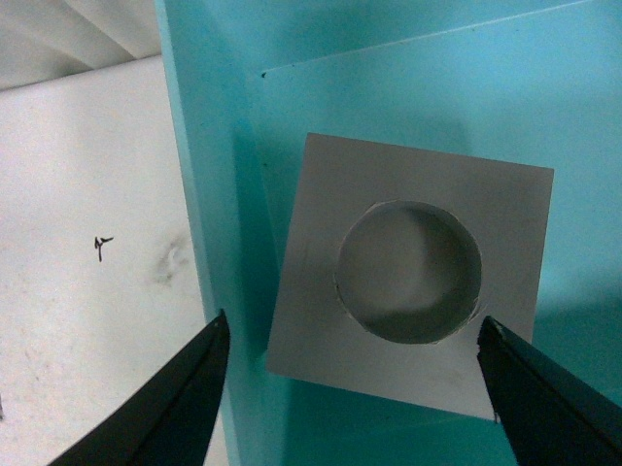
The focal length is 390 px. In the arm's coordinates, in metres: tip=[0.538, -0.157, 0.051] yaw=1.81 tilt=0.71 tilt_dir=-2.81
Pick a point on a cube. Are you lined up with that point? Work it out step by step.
Cube: pixel (321, 224)
Where the gripper would land if lowered straight down: (341, 317)
Gap right in the picture ≈ -0.007 m
Gap up in the picture ≈ 0.033 m
Picture right, in the arm's axes = (cos(yaw), sin(yaw)) = (cos(1.81), sin(1.81)) = (-0.237, 0.972)
Picture up, in the arm's axes = (-sin(yaw), cos(yaw)) = (-0.972, -0.237)
Move = gap right · picture right + gap up · picture up = -0.007 · (-0.237, 0.972) + 0.033 · (-0.972, -0.237) = (-0.030, -0.015) m
Goal = tip + move = (0.538, -0.157) + (-0.030, -0.015) = (0.508, -0.172) m
Length of the move = √((-0.030)² + (-0.015)²) = 0.034 m
Lined up (within 0.02 m)? 0.034 ≥ 0.02, so no
